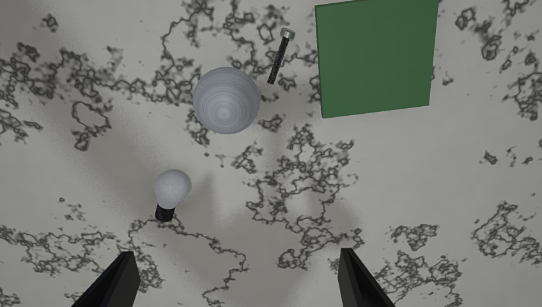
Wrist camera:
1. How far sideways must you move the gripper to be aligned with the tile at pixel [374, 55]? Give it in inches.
3.2 inches right
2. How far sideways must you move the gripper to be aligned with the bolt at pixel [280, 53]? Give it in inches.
0.8 inches right
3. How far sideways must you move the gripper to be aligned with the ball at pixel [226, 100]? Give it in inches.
0.5 inches left
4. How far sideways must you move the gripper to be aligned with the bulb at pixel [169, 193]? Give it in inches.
2.4 inches left
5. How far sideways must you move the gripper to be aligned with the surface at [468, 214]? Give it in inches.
7.2 inches right
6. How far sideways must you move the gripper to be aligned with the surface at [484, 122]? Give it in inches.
6.7 inches right
